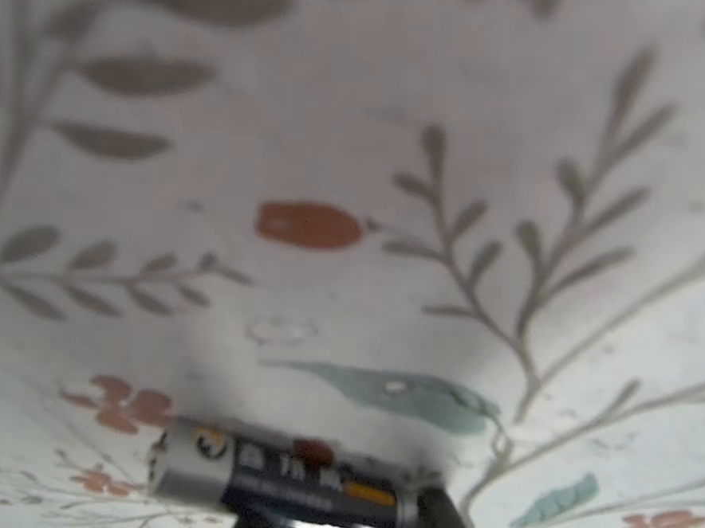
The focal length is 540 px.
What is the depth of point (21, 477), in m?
0.102
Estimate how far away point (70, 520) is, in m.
0.122
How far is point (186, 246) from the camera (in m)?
0.051
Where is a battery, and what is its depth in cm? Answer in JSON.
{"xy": [210, 465], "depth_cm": 7.6}
